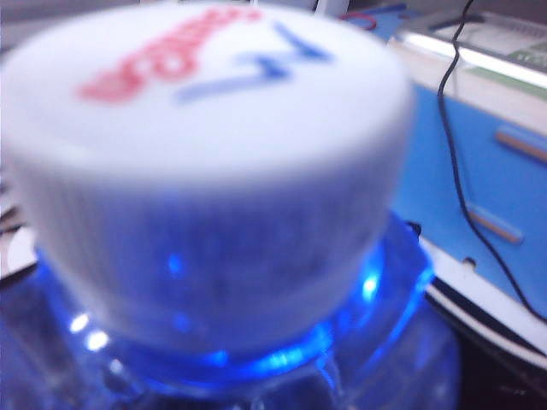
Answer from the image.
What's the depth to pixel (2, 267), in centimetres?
Roughly 29.0 cm
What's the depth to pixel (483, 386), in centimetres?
Roughly 20.5 cm
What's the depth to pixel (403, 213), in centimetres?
Roughly 32.6 cm
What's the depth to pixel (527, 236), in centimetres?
Roughly 25.2 cm
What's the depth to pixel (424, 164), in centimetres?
Roughly 29.3 cm
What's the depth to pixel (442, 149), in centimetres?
Roughly 27.7 cm
